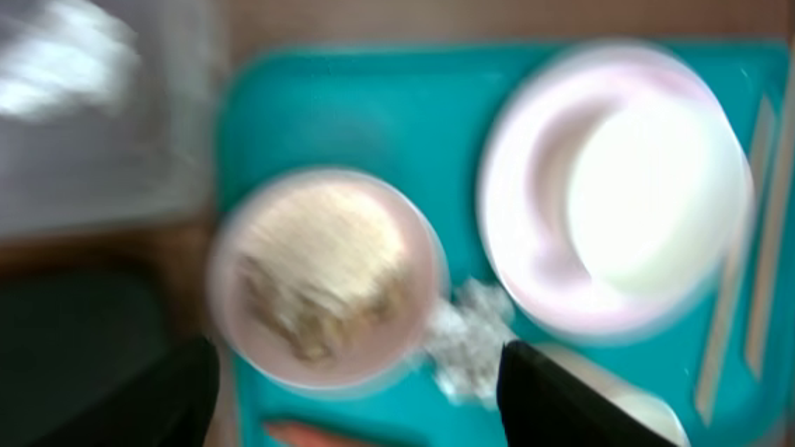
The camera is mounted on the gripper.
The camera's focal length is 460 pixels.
Estimate the width of the bowl at 382,348: is it below 6.2cm? Answer in JSON. -> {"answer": false}
To head to the bowl at 382,348, should the teal tray at 382,111 move down or up in the image? Answer in JSON. -> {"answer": "down"}
